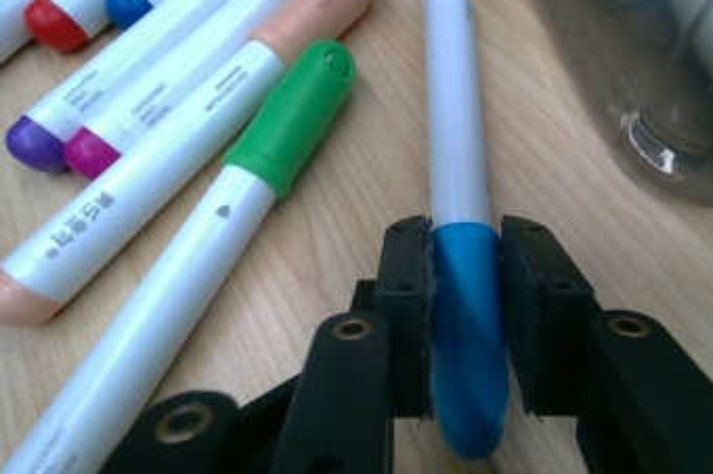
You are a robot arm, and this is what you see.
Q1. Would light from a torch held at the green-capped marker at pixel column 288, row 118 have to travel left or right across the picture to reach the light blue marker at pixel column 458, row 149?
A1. right

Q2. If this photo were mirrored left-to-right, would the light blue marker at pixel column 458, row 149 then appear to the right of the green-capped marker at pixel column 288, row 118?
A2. no

